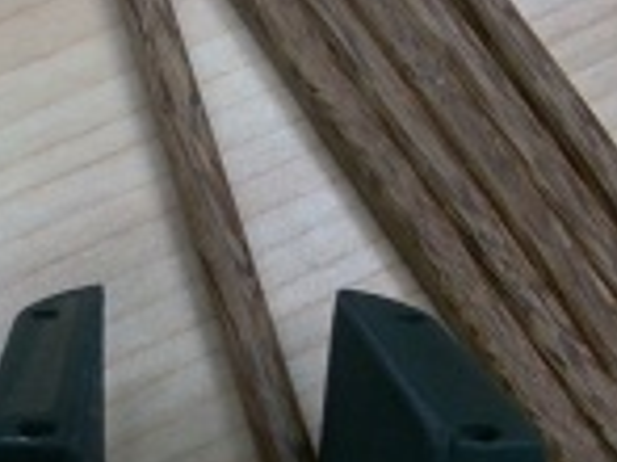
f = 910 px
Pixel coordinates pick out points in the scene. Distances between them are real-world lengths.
Q1. Distance between point x=426, y=115 and point x=228, y=191 please
A1. 3.0 cm.

Q2. How far back from the lens is point x=149, y=283?
A2. 11.8 cm.

Q3. Depth estimate for point x=228, y=191, please.
A3. 12.6 cm.

Q4. Find the depth of point x=598, y=186.
A4. 13.3 cm.

Q5. the depth at point x=572, y=304?
A5. 12.4 cm.

Q6. Let me know the depth of point x=18, y=182.
A6. 12.1 cm.

Q7. Estimate how far point x=598, y=186 lies from point x=232, y=140 in the physical scene.
A7. 4.9 cm.

